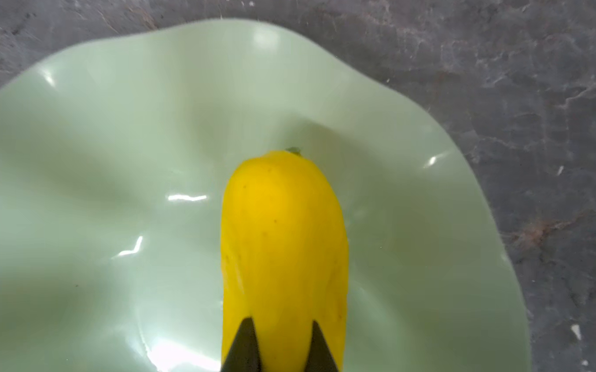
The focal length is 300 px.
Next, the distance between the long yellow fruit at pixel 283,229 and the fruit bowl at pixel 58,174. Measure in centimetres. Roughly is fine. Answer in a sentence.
It's about 10 centimeters.

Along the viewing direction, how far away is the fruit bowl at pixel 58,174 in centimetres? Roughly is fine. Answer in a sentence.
It's 11 centimeters away.

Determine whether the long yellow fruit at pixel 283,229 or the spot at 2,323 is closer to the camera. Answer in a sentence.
The long yellow fruit at pixel 283,229 is closer to the camera.

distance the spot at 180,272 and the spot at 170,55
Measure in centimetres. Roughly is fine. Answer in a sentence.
The distance is about 10 centimeters.

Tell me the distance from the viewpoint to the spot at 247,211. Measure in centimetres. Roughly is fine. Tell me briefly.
Roughly 9 centimeters from the viewpoint.

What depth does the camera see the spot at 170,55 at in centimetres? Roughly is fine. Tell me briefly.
Roughly 10 centimeters from the viewpoint.

